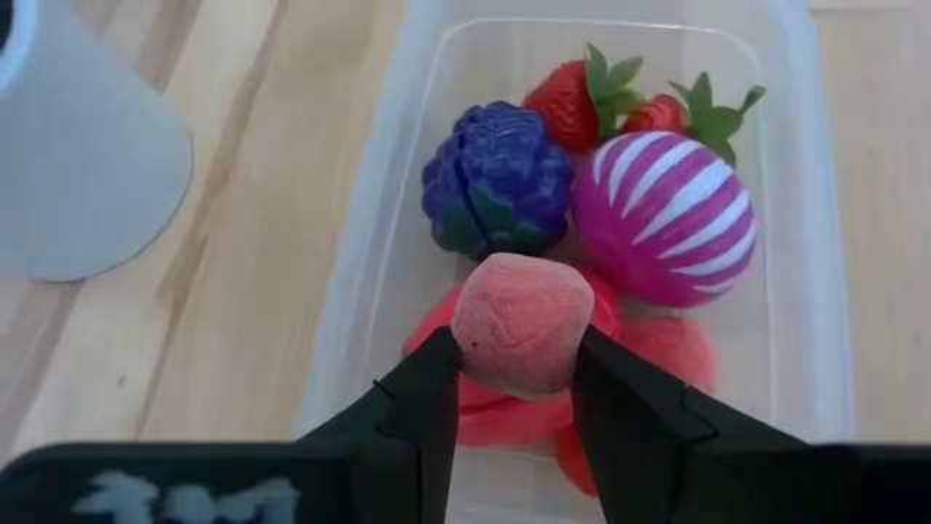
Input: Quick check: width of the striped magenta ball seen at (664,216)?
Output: 5.0 centimetres.
